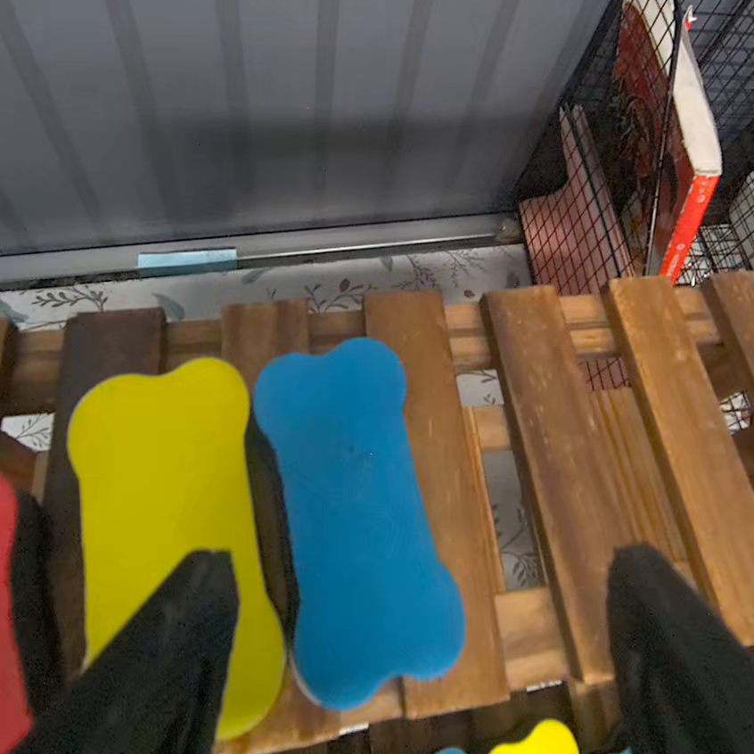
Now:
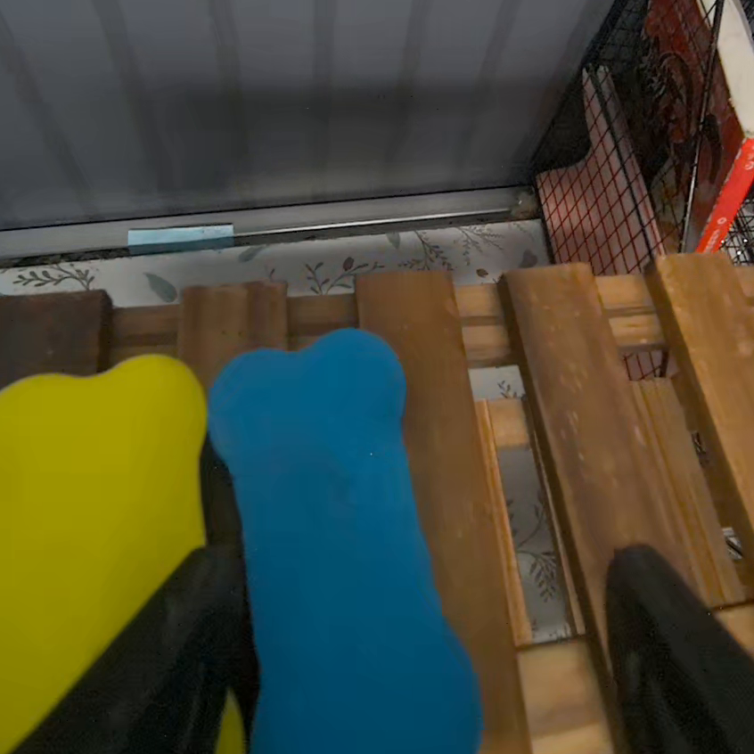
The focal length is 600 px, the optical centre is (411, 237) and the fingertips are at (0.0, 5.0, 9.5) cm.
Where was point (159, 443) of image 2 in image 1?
[215, 428]
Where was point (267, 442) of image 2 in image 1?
[298, 426]
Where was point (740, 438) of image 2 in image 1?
[673, 427]
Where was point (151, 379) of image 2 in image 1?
[207, 378]
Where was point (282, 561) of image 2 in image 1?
[313, 515]
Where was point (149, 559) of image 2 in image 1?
[210, 513]
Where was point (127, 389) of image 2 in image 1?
[188, 385]
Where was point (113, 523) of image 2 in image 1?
[187, 481]
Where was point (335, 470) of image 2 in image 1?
[352, 447]
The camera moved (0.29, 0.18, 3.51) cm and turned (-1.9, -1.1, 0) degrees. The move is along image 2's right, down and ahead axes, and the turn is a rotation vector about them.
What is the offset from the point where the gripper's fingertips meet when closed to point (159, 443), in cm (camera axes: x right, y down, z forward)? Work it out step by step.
Same point in image 1: (215, 428)
Lens distortion: small
Corrected for the turn = (215, 428) rotated by (1.9, 1.1, 0) degrees = (230, 405)
Disparity in x = 230 - 159 = 71 px
Pixels from centre = 230 - 411 = -181 px
Depth = (focal length * move right - pixels from centre * move ahead) / disparity = (600 * 0.29 - (-181) * 3.51) / 71 = (174 - (-635.31)) / 71 = 809.31 / 71 = 11.4 cm
Right of the camera: about -4.8 cm
Down from the camera: about 3.7 cm
From the fingertips = (right, down, depth) - fingertips = (-4.8, 3.7, 11.4) - (0.0, 5.0, 9.5) = (-4.8, -1.3, 1.9) cm
Between the fingers? no
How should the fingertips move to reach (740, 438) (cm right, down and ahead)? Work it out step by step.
Same point in image 1: (673, 427)
Lens distortion: small
Corrected for the turn = (673, 427) rotated by (1.9, 1.1, 0) degrees = (684, 407)
Disparity in x = 684 - 740 = -56 px
Pixels from centre = 684 - 411 = 273 px
Depth = (focal length * move right - pixels from centre * move ahead) / disparity = (600 * 0.29 - 273 * 3.51) / (-56) = (174 - 958.23) / (-56) = -784.23 / (-56) = 14.0 cm
Right of the camera: about 7.7 cm
Down from the camera: about 4.4 cm
From the fingertips = (right, down, depth) - fingertips = (7.7, 4.4, 14.0) - (0.0, 5.0, 9.5) = (7.7, -0.6, 4.5) cm
Between the fingers? no
